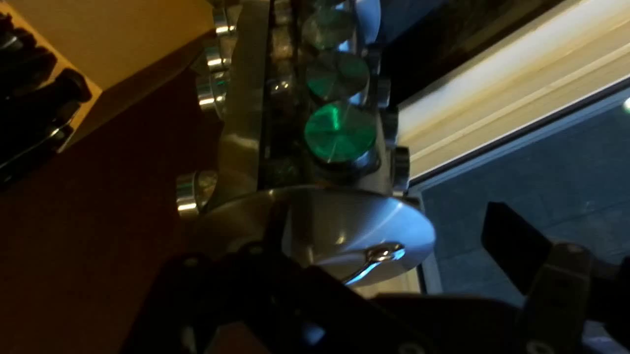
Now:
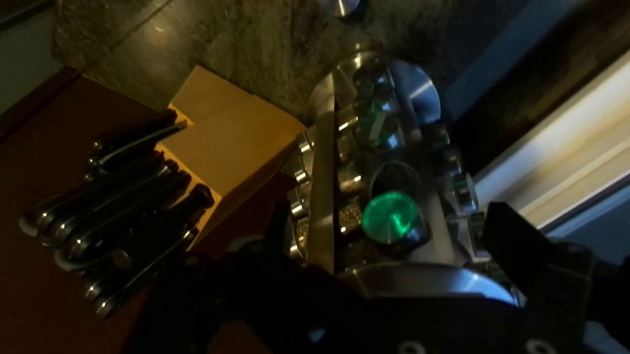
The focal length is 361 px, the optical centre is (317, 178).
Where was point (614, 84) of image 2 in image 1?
[553, 27]
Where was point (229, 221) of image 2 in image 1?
[120, 121]
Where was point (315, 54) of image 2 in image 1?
out of view
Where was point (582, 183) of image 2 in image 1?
[497, 124]
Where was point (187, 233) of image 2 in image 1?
[55, 130]
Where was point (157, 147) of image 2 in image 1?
[2, 8]
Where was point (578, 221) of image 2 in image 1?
[483, 160]
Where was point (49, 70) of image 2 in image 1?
out of view
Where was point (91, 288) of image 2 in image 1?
out of view
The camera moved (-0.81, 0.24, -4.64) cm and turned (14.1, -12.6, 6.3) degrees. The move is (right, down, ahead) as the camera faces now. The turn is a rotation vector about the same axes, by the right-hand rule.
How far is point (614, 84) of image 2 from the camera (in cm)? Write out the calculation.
Same point in image 1: (553, 27)
Lens distortion: small
Without the rotation = (553, 27) rotated by (-14.1, 12.6, -6.3) degrees = (642, 75)
Parallax in x = 642 - 614 = 28 px
Pixels from centre = 642 - 317 = 325 px
Depth = (focal length · move right - pixels from centre · move ahead) / parallax = (361 · (-0.81) - 325 · (-4.64)) / 28 = (-292.41 - (-1508)) / 28 = 1215.59 / 28 = 43.4 cm
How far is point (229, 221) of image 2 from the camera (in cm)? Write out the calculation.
Same point in image 1: (120, 121)
Lens distortion: small
Without the rotation = (120, 121) rotated by (-14.1, 12.6, -6.3) degrees = (214, 228)
Parallax in x = 214 - 229 = -15 px
Pixels from centre = 214 - 317 = -103 px
Depth = (focal length · move right - pixels from centre · move ahead) / parallax = (361 · (-0.81) - (-103) · (-4.64)) / (-15) = (-292.41 - 477.92) / (-15) = -770.33 / (-15) = 51.4 cm
